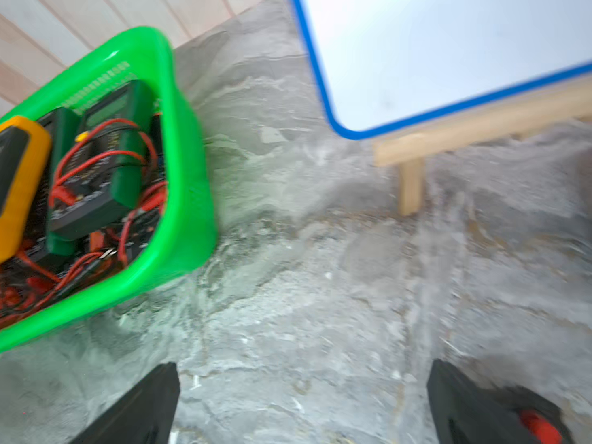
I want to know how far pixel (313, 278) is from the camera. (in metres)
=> Approximately 0.246 metres.
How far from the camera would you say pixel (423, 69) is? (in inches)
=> Roughly 5.8 inches.
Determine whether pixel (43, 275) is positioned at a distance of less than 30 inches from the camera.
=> Yes.
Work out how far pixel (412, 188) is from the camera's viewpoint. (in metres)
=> Pixel (412, 188) sits about 0.208 metres away.
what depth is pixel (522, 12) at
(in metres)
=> Roughly 0.125 metres.
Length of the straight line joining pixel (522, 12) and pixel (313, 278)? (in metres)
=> ~0.206 metres
